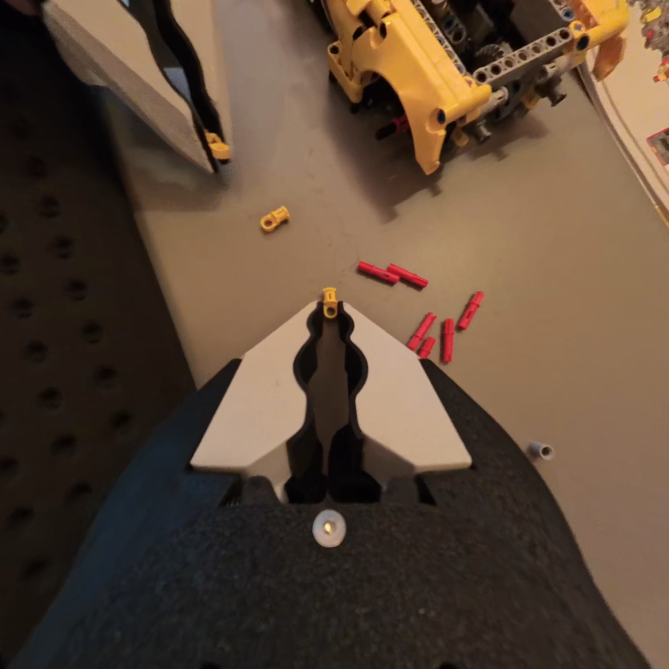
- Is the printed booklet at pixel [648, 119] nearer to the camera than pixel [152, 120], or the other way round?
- pixel [152, 120]
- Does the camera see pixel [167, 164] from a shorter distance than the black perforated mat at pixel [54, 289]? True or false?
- false
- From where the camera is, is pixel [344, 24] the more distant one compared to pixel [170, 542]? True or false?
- true
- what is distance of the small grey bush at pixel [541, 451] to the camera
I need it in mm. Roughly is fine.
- 150 millimetres
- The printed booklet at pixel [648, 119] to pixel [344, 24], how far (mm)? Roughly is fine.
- 200 millimetres
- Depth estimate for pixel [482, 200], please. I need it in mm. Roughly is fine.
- 168 millimetres
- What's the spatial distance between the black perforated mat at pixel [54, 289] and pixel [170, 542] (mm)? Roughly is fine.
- 138 millimetres
